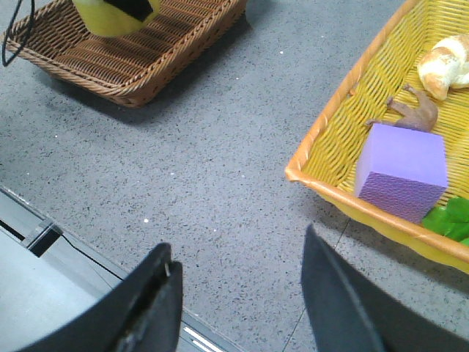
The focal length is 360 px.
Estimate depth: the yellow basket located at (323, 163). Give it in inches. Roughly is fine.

roughly 13 inches

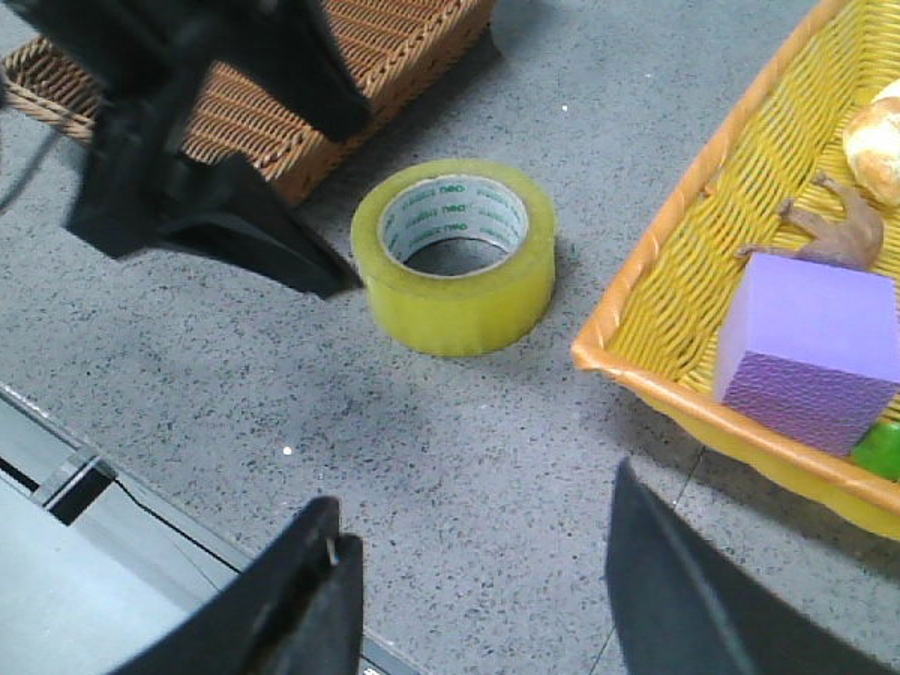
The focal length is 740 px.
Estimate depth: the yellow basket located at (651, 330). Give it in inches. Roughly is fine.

roughly 13 inches

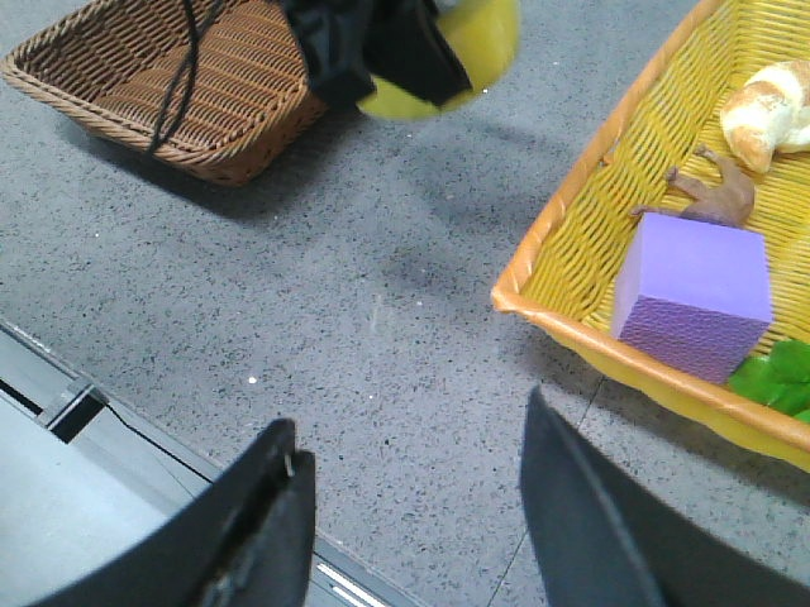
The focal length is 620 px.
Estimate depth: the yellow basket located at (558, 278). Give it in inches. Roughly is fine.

roughly 13 inches

